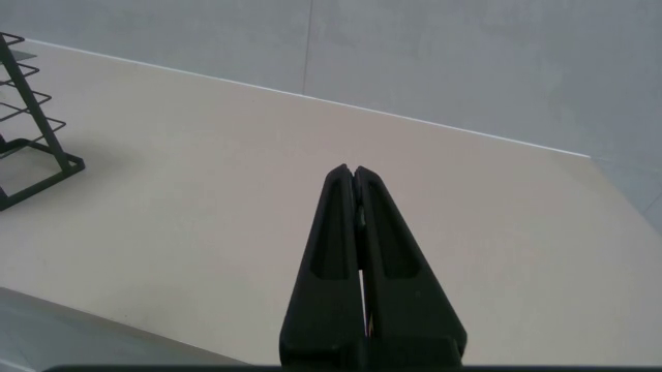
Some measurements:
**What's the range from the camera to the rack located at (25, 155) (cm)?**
It's roughly 42.3 centimeters from the lens.

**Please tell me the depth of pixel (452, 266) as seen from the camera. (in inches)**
Looks like 13.4 inches.

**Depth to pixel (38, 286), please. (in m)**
Roughly 0.289 meters.

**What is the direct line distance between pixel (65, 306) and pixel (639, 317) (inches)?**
Looks like 19.9 inches.

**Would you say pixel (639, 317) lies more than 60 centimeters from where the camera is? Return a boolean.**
false

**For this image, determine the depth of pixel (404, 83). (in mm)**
It's about 677 millimeters away.

